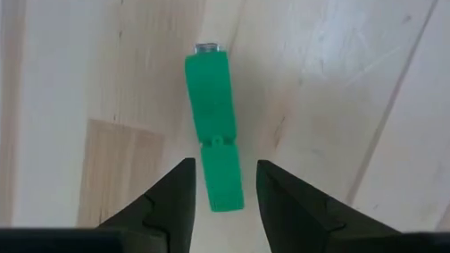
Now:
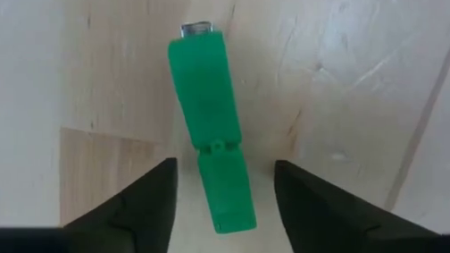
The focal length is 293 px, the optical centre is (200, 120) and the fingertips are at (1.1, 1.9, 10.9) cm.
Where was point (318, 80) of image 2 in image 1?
[299, 93]
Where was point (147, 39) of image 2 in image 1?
[167, 50]
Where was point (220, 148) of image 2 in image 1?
[219, 142]
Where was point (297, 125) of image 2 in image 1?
[281, 128]
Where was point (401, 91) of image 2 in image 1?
[364, 104]
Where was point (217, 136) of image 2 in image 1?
[218, 132]
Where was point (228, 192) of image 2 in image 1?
[223, 177]
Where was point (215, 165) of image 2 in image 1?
[214, 156]
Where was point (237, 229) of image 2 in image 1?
[229, 209]
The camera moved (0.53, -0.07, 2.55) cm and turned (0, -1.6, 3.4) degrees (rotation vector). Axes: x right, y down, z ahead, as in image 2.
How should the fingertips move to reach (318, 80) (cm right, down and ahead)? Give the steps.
In image 1: (299, 93)
Lens distortion: small
Without the rotation = (299, 93) rotated by (0, 1.6, -3.4) degrees = (306, 87)
Disparity in x = 306 - 318 = -12 px
Pixels from centre = 306 - 200 = 106 px
Depth = (focal length × move right - pixels from centre × move ahead) / disparity = (293 × 0.53 - 106 × 2.55) / (-12) = (155.29 - 270.3) / (-12) = -115.01 / (-12) = 9.6 cm
Right of the camera = (x - centre x) × depth / focal length = (318 - 200) × 9.6 / 293 = 3.9 cm
Down from the camera = (y - centre y) × depth / focal length = (80 - 120) × 9.6 / 293 = -1.3 cm
From the fingertips = (right, down, depth) - fingertips = (3.9, -1.3, 9.6) - (1.1, 1.9, 10.9) = (2.8, -3.2, -1.3) cm
Between the fingers? no
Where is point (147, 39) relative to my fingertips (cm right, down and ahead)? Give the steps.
In image 1: (167, 50)
Lens distortion: small
Without the rotation = (167, 50) rotated by (0, 1.6, -3.4) degrees = (171, 52)
Disparity in x = 171 - 147 = 24 px
Pixels from centre = 171 - 200 = -29 px
Depth = (focal length × move right - pixels from centre × move ahead) / disparity = (293 × 0.53 - (-29) × 2.55) / 24 = (155.29 - (-73.95)) / 24 = 229.24 / 24 = 9.6 cm
Right of the camera = (x - centre x) × depth / focal length = (147 - 200) × 9.6 / 293 = -1.7 cm
Down from the camera = (y - centre y) × depth / focal length = (39 - 120) × 9.6 / 293 = -2.7 cm
From the fingertips = (right, down, depth) - fingertips = (-1.7, -2.7, 9.6) - (1.1, 1.9, 10.9) = (-2.8, -4.6, -1.3) cm
Between the fingers? no
